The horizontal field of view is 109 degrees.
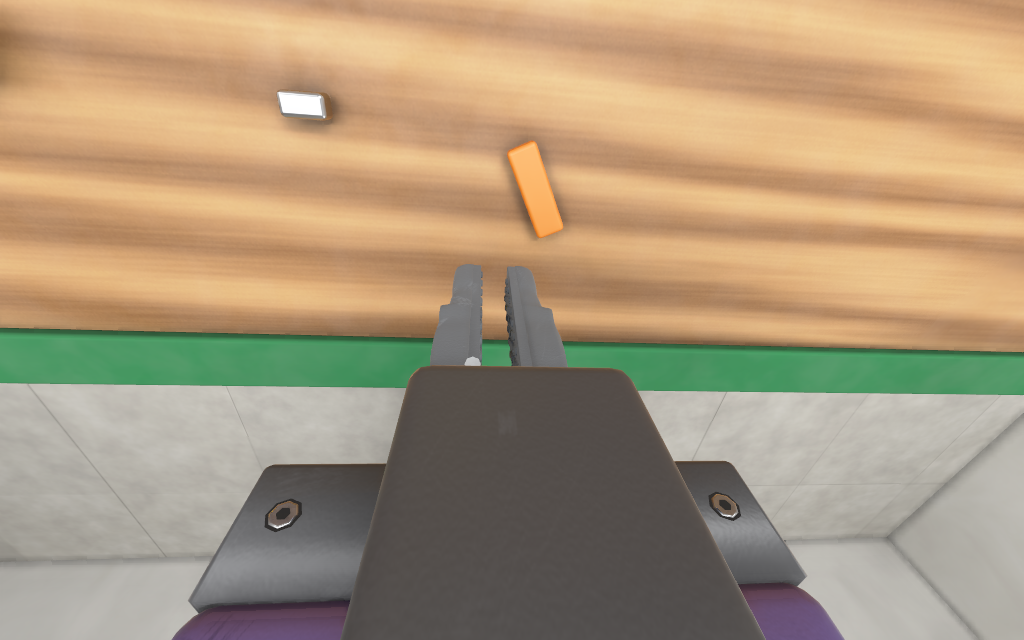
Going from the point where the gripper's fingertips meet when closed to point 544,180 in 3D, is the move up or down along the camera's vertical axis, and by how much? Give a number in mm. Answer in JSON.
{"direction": "up", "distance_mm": 74}

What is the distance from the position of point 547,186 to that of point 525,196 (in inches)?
0.62

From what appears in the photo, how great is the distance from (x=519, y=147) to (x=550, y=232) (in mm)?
59

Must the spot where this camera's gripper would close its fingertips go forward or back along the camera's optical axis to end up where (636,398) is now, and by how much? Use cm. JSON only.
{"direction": "back", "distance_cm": 12.0}

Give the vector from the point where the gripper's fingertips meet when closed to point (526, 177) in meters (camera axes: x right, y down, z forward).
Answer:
(0.018, -0.076, 0.072)

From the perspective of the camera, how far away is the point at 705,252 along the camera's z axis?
28.7 cm

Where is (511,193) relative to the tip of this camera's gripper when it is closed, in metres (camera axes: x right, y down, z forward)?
(0.008, -0.070, 0.087)

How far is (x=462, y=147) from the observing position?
0.24m

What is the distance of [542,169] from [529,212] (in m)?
0.03

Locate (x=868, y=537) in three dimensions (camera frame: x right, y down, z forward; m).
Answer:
(2.026, 1.236, 2.091)

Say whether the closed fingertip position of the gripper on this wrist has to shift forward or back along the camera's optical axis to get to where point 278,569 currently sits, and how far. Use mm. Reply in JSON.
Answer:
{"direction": "back", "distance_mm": 121}

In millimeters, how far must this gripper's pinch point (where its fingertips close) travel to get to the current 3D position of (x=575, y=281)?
139

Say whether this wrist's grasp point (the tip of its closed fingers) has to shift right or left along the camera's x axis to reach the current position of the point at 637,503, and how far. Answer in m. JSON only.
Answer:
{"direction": "right", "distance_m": 0.020}

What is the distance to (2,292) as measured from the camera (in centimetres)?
26.8

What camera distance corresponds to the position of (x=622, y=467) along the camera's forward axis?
0.04m

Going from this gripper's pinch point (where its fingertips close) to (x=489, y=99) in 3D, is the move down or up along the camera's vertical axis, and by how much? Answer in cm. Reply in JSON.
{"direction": "up", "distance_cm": 11.7}

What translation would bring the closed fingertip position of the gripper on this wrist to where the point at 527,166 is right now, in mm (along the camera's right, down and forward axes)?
(18, -81, 69)

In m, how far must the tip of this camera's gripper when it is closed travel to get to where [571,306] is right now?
0.15

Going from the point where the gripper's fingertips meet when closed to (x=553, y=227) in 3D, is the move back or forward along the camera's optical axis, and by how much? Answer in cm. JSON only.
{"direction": "forward", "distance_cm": 9.1}

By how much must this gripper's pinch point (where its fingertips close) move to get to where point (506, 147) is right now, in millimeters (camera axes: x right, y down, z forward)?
(5, -95, 71)
